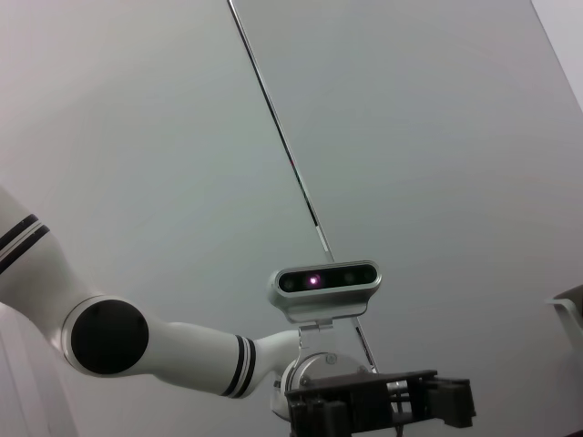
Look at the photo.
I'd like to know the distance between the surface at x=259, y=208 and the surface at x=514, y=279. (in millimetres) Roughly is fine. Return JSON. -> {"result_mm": 333}
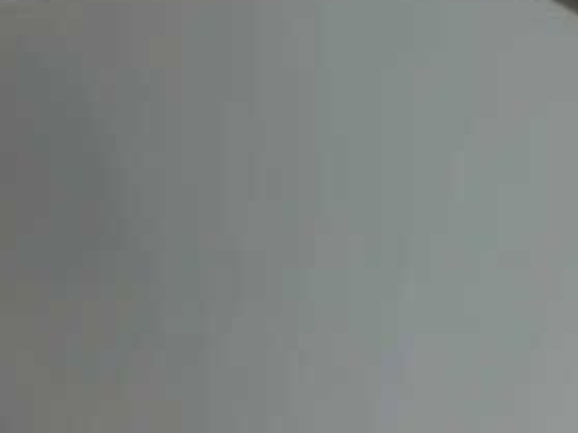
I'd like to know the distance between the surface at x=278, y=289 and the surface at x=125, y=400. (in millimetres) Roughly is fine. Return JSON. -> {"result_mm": 90}
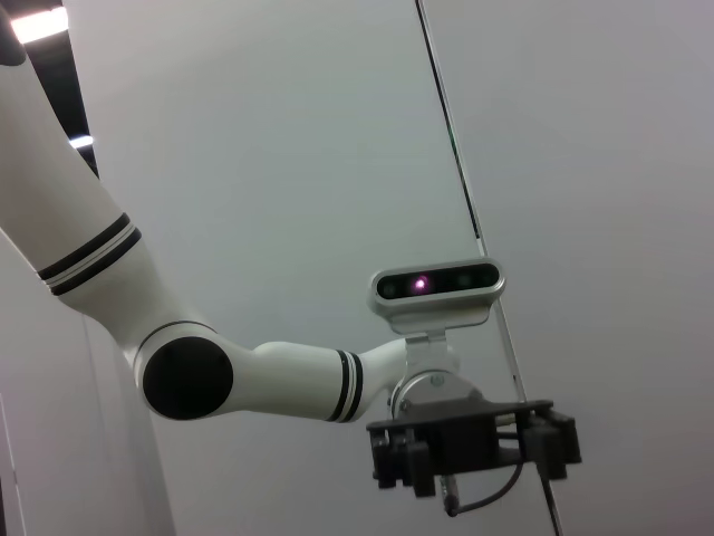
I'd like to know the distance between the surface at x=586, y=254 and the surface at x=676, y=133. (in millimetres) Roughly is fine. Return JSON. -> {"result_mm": 144}
